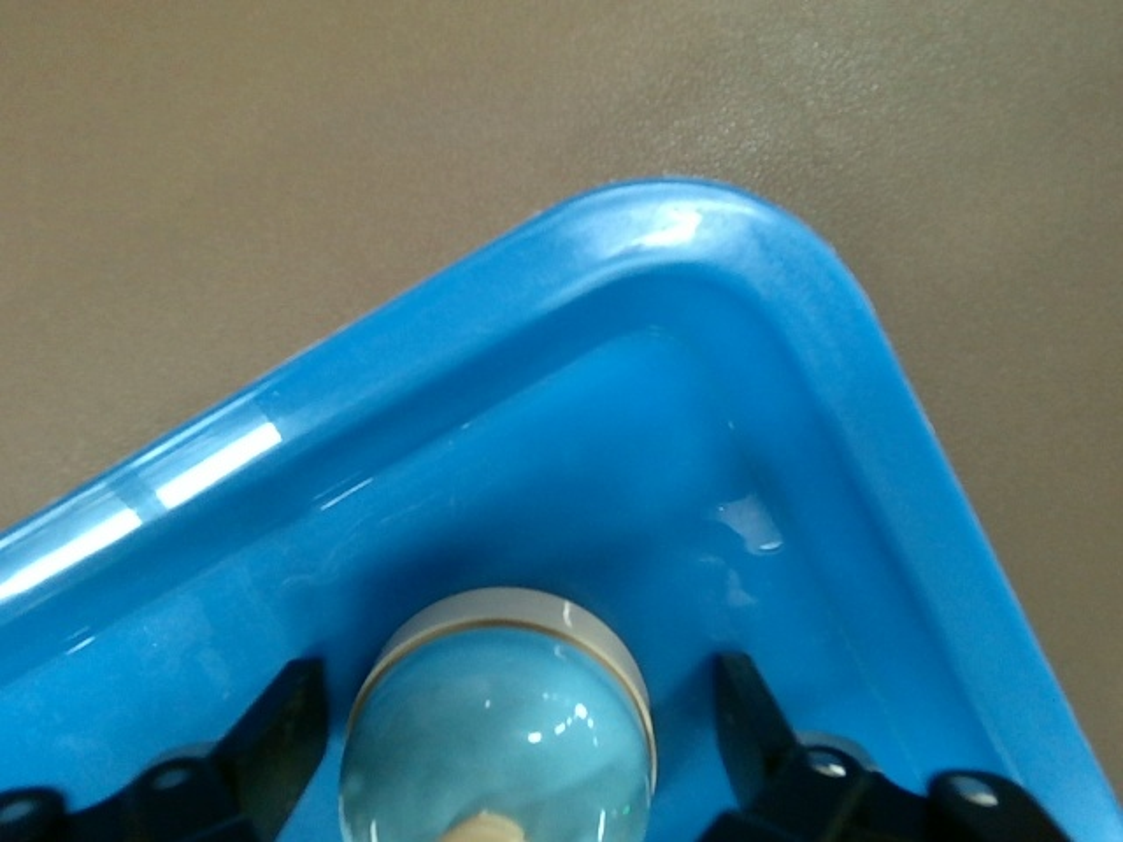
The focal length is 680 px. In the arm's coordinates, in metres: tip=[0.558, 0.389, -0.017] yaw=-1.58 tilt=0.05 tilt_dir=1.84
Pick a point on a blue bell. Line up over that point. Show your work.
Blue bell: pixel (500, 748)
Going straight down, the gripper lands at: (520, 670)
Error right in the image: about 0.002 m
Error up in the image: about 0.012 m (measured parallel to the ground, though from here the point appears below the landing spot)
Image right, in the arm's axes = (cos(yaw), sin(yaw)) = (cos(-1.58), sin(-1.58)) = (-0.009, -1.000)
Image up, in the arm's axes = (-sin(yaw), cos(yaw)) = (1.000, -0.009)
Move = error right * image right + error up * image up = 0.002 * (-0.009, -1.000) + 0.012 * (1.000, -0.009) = (0.012, -0.002) m
Goal = tip + move = (0.558, 0.389) + (0.012, -0.002) = (0.570, 0.387) m
Distance to move = sqrt(0.012^2 + (-0.002)^2) = 0.012 m
Lined up to begin with (within 0.02 m)? 0.012 < 0.02, so yes
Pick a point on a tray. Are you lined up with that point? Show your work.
Tray: pixel (737, 300)
Going straight down, the gripper lands at: (520, 670)
Error right in the image: about 0.041 m
Error up in the image: about 0.085 m
Image right, in the arm's axes = (cos(yaw), sin(yaw)) = (cos(-1.58), sin(-1.58)) = (-0.009, -1.000)
Image up, in the arm's axes = (-sin(yaw), cos(yaw)) = (1.000, -0.009)
Move = error right * image right + error up * image up = 0.041 * (-0.009, -1.000) + 0.085 * (1.000, -0.009) = (0.085, -0.042) m
Goal = tip + move = (0.558, 0.389) + (0.085, -0.042) = (0.643, 0.347) m
Distance to move = sqrt(0.085^2 + (-0.042)^2) = 0.095 m
Lined up (within 0.02 m)? 0.095 >= 0.02, so no
